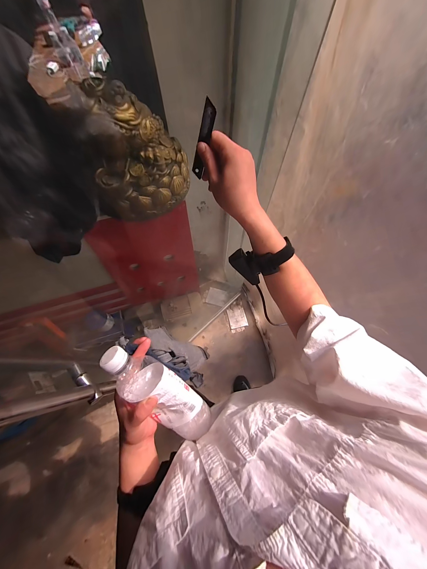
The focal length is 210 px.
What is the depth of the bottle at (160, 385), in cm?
33.4
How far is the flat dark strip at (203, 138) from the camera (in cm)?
31.4
